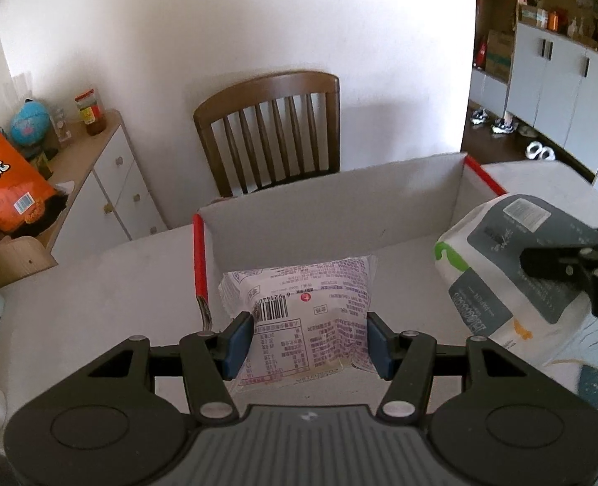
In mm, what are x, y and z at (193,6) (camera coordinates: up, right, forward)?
(660, -302, 649)

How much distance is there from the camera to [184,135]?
0.918 metres

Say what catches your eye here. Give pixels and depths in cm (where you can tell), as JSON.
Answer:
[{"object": "open white cardboard box", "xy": [332, 200], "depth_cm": 28.5}, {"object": "clear snack packet", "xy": [307, 312]}, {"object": "white sideboard", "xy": [104, 183], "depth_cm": 64.9}, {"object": "brown wooden chair", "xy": [270, 129], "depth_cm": 93.9}]

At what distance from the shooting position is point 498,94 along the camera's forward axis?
200.1 centimetres

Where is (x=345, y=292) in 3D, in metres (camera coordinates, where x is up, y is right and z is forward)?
(-0.023, 0.021, 0.141)

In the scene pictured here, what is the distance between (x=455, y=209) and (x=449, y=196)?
0.95 inches

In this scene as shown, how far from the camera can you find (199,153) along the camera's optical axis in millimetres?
978

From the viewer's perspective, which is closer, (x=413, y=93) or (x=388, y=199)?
(x=388, y=199)

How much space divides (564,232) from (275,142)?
92.8 centimetres

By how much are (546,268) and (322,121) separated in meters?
0.931

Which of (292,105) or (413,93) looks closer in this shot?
(292,105)

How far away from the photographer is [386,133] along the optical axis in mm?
1097

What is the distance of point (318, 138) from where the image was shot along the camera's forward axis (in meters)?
1.002

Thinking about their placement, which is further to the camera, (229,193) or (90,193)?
(229,193)

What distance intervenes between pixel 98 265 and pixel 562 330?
0.507 m

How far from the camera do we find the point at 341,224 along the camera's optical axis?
308 mm

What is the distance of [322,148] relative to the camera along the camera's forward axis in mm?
1025

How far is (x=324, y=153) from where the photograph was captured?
1038 millimetres
